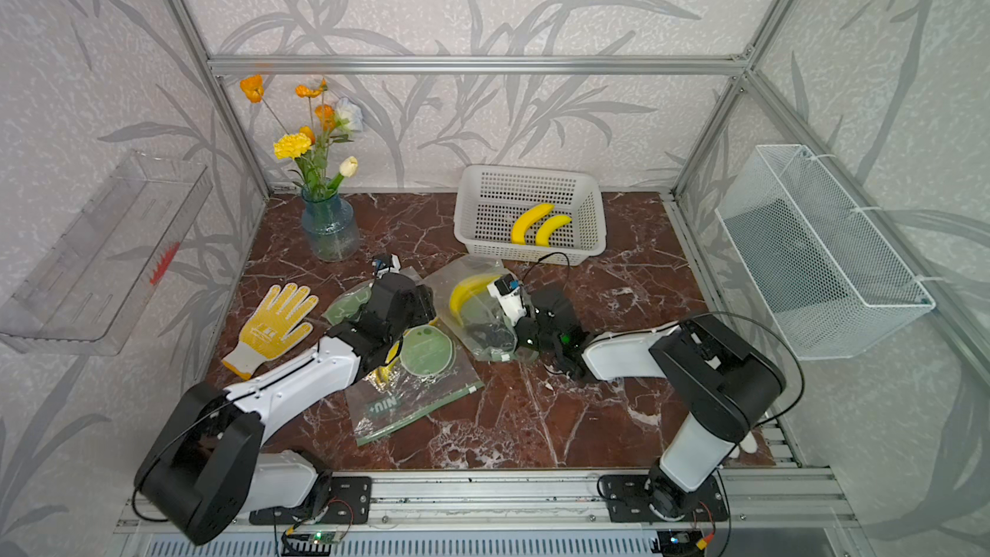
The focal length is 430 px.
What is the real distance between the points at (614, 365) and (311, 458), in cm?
47.7
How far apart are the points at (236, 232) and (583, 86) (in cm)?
95.2
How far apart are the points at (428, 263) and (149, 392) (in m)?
0.61
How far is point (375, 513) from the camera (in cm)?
74.3
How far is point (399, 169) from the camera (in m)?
1.22
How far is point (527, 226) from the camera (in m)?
1.12
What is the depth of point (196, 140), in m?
0.96
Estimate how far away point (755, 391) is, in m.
0.48
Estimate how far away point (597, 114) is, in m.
1.09
